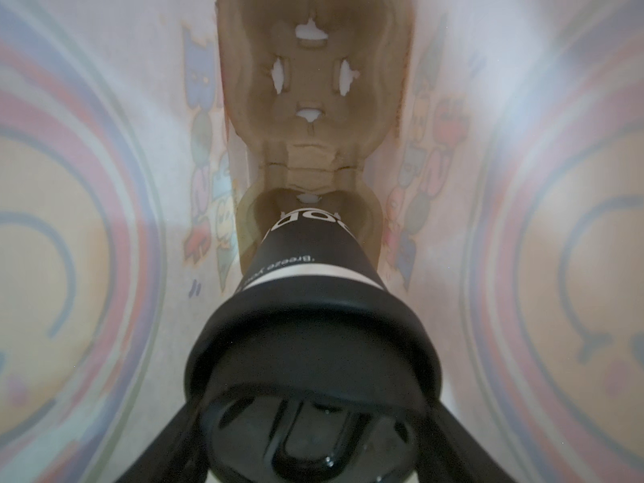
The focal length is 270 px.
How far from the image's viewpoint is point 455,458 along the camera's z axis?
0.219ft

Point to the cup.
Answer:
(314, 254)

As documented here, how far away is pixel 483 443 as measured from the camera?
0.107 meters

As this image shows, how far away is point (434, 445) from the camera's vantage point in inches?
2.98

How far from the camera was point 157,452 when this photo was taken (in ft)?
0.201

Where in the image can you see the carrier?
(312, 105)

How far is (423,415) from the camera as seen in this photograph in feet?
0.234

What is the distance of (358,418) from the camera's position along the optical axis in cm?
6.6

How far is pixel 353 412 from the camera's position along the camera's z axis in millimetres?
64

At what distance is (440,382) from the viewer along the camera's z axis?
0.274 ft
